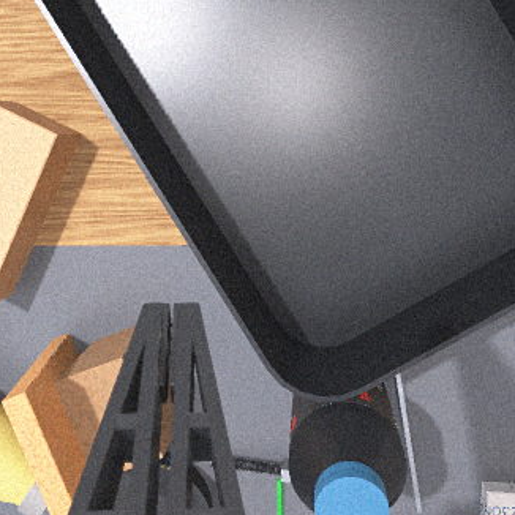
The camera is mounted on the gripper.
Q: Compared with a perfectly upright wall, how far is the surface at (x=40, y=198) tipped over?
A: 0°
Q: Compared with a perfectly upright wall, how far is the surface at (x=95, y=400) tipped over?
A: 90°
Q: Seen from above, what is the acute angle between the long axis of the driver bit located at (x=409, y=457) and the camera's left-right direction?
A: 80°
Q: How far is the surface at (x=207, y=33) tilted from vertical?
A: 90°
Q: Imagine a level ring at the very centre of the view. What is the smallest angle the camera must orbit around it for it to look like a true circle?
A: 12°
